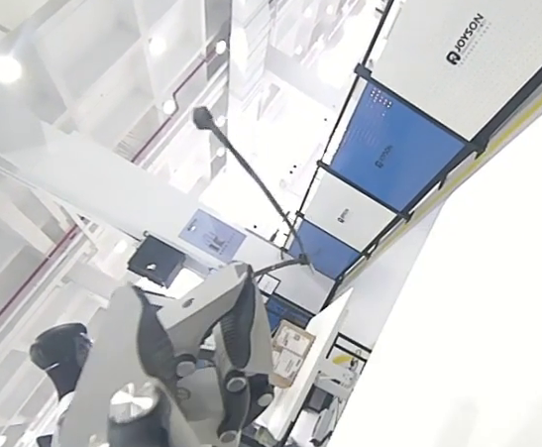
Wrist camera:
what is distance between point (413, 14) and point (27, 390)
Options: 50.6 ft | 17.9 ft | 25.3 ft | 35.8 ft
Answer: 17.9 ft
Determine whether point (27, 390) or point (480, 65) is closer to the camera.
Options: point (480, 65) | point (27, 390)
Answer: point (480, 65)
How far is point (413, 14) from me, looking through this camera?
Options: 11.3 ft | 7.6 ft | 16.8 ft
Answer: 7.6 ft
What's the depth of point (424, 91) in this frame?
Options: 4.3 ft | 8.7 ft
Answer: 8.7 ft
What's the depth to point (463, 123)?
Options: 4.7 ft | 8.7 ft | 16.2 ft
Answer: 8.7 ft
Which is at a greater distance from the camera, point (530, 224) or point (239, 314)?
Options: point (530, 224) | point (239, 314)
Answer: point (530, 224)
